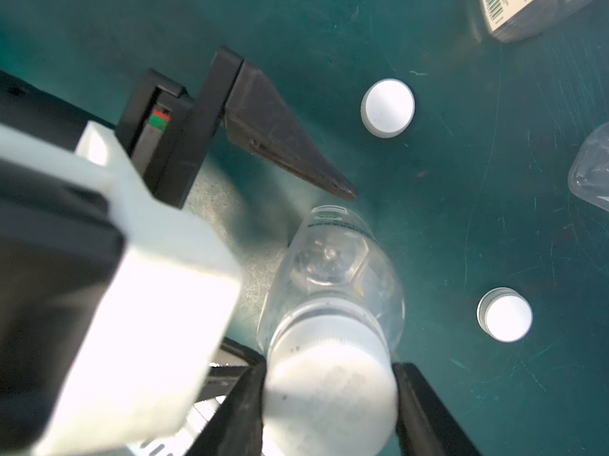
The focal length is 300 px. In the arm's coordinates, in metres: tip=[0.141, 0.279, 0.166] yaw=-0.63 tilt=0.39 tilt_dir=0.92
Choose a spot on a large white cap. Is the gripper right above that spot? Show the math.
Large white cap: at (329, 389)
Going straight down, the gripper lands at: (324, 386)
Error right in the picture ≈ 0.001 m
Error up in the picture ≈ 0.009 m
Picture right, in the arm's axes = (cos(yaw), sin(yaw)) = (cos(-0.63), sin(-0.63)) = (0.808, -0.589)
Picture up, in the arm's axes = (-sin(yaw), cos(yaw)) = (0.589, 0.808)
Move = error right · picture right + error up · picture up = 0.001 · (0.808, -0.589) + 0.009 · (0.589, 0.808) = (0.006, 0.007) m
Target = tip + move = (0.141, 0.279) + (0.006, 0.007) = (0.147, 0.286) m
Distance to move = √(0.006² + 0.007²) = 0.009 m
Lined up (within 0.02 m)? 0.009 < 0.02, so yes
